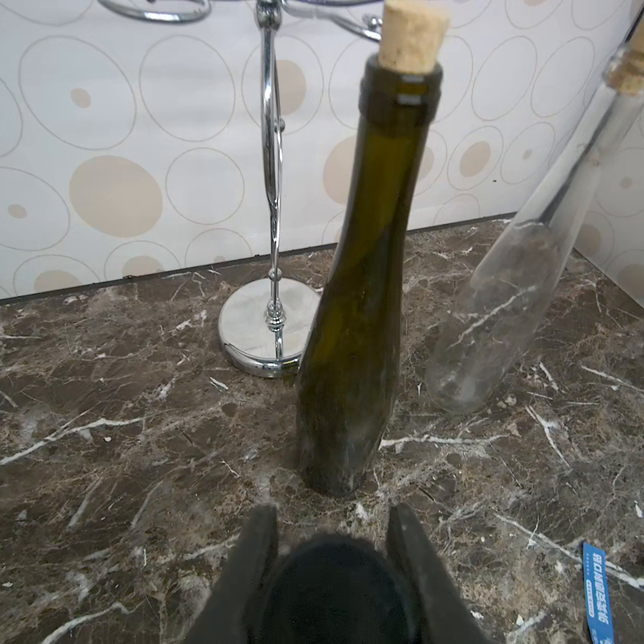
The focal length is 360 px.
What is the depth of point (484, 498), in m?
0.36
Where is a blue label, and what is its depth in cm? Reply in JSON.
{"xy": [595, 582], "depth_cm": 31.9}
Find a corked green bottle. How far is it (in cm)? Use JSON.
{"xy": [349, 363], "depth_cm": 21.0}
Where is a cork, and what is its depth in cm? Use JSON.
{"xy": [416, 23], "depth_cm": 10.8}
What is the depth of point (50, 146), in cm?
40.4
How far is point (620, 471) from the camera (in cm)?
38.5
